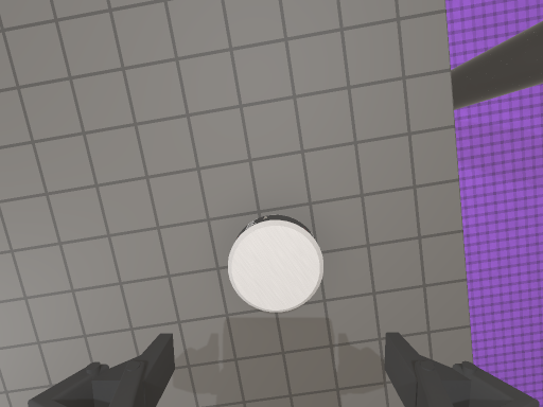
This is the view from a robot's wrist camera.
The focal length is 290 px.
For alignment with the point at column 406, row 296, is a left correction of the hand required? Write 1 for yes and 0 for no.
0
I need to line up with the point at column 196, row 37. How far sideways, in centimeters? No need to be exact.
left by 7
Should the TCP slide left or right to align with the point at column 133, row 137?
left
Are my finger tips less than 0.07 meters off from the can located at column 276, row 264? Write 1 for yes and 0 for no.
0
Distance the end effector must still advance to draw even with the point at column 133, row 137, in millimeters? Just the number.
153
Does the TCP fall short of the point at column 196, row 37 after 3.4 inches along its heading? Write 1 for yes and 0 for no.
1
